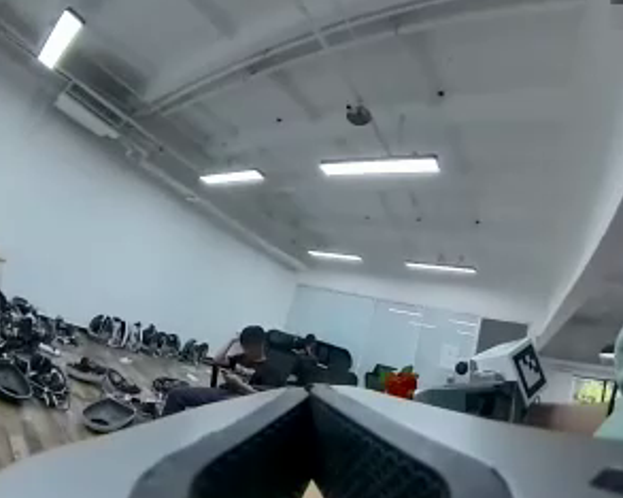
From the camera's viewpoint, is pixel (511, 13) closer in than pixel (207, 284)? Return a boolean.
True
How far away from the viewer does pixel (575, 322) sit? Round it.
6.4 meters.
Along the viewing direction, how far away is pixel (377, 305)? Round it.
6.5 meters.
